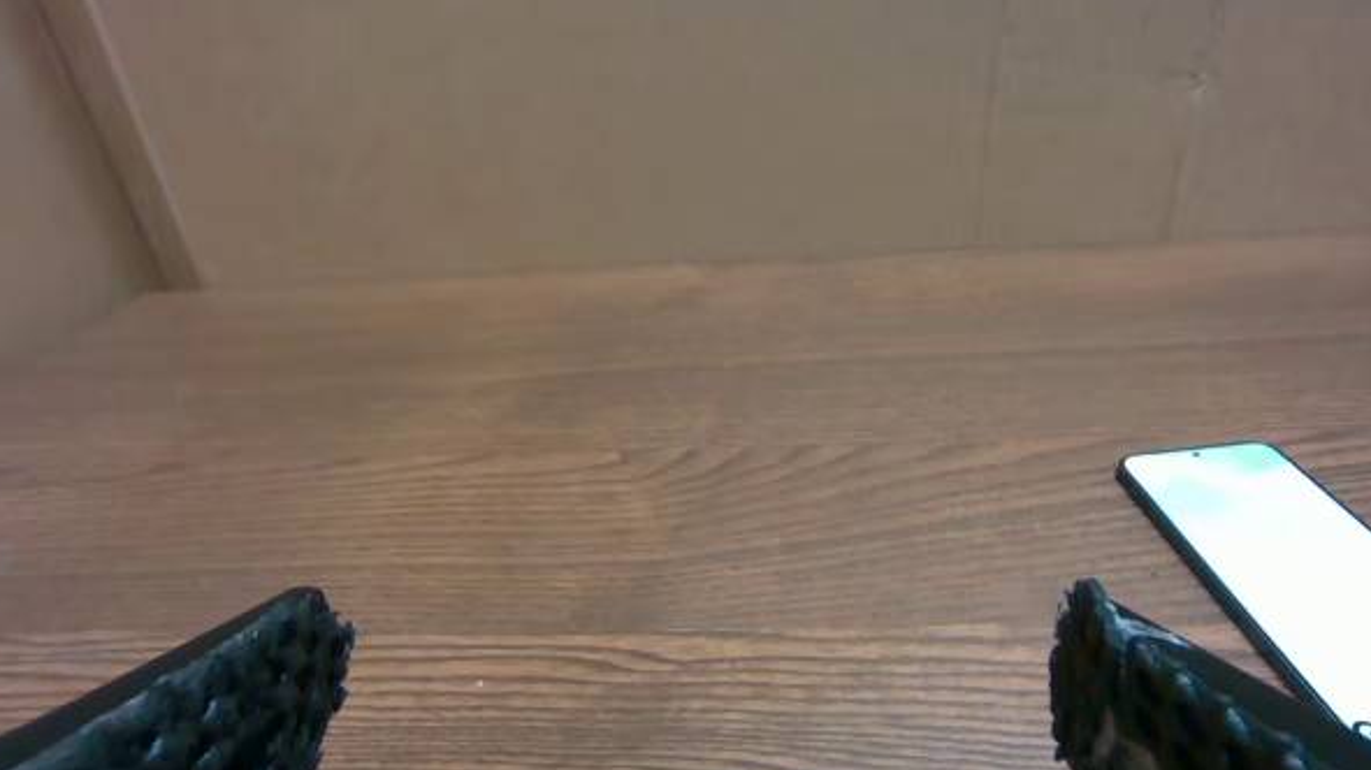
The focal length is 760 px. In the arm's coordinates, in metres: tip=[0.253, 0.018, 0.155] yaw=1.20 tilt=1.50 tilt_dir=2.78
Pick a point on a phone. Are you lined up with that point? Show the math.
Phone: at (1337, 606)
Going straight down, the gripper lands: below the picture
Error right in the picture ≈ 0.226 m
Error up in the picture ≈ 0.132 m
Picture right, in the arm's axes = (cos(yaw), sin(yaw)) = (cos(1.20), sin(1.20)) = (0.362, 0.932)
Picture up, in the arm's axes = (-sin(yaw), cos(yaw)) = (-0.932, 0.362)
Move = error right × picture right + error up × picture up = 0.226 × (0.362, 0.932) + 0.132 × (-0.932, 0.362) = (-0.041, 0.258) m
New position = tip + move = (0.253, 0.018) + (-0.041, 0.258) = (0.212, 0.276) m
Distance to move = √((-0.041)² + 0.258²) = 0.261 m
Lined up (within 0.02 m)? 0.261 ≥ 0.02, so no
